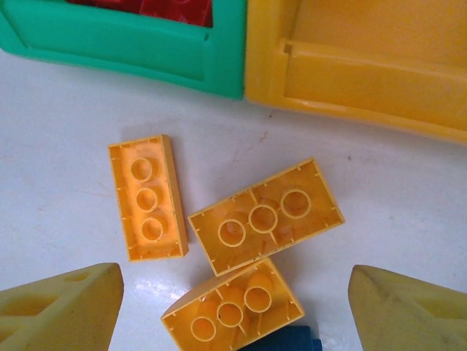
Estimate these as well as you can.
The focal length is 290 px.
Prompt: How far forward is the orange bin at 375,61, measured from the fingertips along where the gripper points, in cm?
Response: 3.2

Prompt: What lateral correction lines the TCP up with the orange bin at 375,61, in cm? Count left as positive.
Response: -4.5

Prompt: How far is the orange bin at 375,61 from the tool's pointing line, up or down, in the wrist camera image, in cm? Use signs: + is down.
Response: -6.4

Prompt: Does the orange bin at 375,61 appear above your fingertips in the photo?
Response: yes

